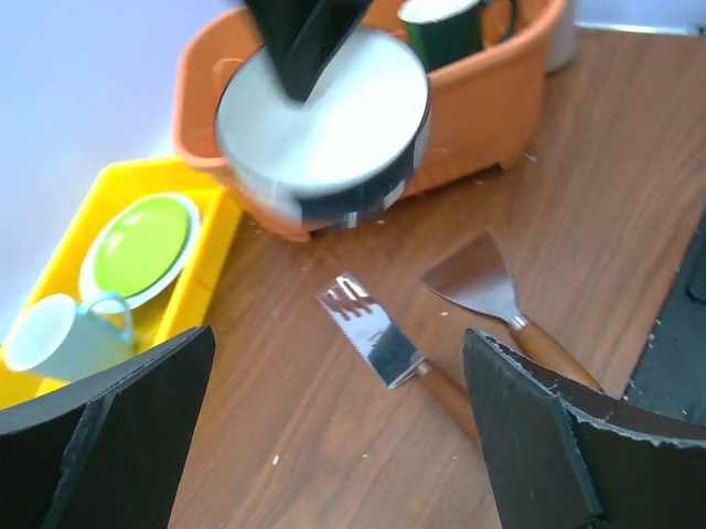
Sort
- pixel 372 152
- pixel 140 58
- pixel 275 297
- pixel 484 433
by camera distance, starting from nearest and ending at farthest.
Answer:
pixel 484 433 → pixel 372 152 → pixel 275 297 → pixel 140 58

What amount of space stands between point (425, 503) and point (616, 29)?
0.635 m

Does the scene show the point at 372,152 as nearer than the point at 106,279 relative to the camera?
Yes

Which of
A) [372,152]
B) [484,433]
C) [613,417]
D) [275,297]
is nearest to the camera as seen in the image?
[613,417]

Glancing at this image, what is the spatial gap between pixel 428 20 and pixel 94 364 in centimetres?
49.9

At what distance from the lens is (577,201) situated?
438 millimetres

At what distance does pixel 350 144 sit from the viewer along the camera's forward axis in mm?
221

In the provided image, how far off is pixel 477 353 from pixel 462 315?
0.293m

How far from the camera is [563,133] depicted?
48.6cm

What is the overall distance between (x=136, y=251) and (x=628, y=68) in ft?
2.122

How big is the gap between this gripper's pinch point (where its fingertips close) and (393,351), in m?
0.280

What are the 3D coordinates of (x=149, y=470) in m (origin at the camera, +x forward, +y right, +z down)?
(0.103, -0.051, 0.049)

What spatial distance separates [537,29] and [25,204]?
67.5 centimetres

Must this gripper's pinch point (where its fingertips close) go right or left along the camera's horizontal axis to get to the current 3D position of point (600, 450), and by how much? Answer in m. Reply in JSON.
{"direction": "right", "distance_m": 0.045}

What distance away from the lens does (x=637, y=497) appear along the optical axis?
0.191ft

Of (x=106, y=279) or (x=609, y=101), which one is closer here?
(x=609, y=101)

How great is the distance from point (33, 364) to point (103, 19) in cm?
47.8

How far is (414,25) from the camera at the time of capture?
431 millimetres

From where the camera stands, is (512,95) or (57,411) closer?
(57,411)

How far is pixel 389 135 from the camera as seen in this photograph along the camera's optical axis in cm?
21.9

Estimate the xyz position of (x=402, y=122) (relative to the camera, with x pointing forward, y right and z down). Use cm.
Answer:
(22.0, 2.2, -7.5)

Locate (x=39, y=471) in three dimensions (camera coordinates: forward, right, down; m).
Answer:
(0.068, -0.051, 0.032)

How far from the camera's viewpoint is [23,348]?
44.4 cm

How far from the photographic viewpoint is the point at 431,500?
34.6 cm

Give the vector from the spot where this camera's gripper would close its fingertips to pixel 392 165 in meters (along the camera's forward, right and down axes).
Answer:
(0.064, 0.024, -0.075)

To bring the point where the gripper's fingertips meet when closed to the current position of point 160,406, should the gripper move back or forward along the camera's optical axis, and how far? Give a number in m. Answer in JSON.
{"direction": "back", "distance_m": 0.039}

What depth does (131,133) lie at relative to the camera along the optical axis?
678 millimetres
